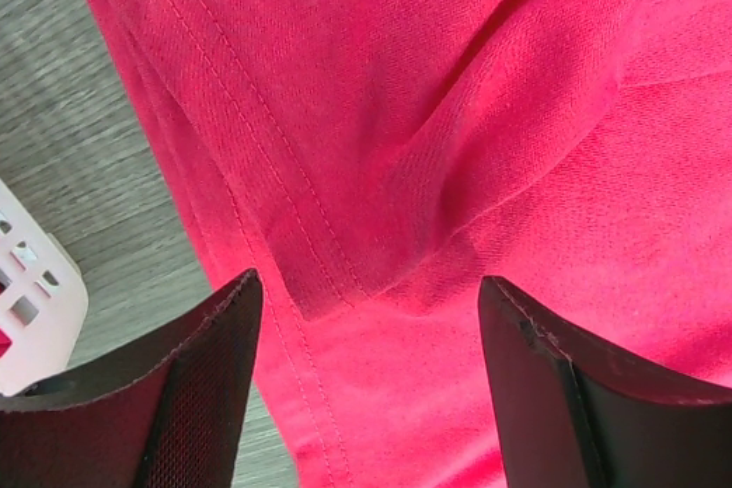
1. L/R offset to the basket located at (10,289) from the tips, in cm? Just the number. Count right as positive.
-9.3
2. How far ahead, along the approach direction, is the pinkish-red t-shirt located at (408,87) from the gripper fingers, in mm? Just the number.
23
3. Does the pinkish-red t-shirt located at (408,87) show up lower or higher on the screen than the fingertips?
higher
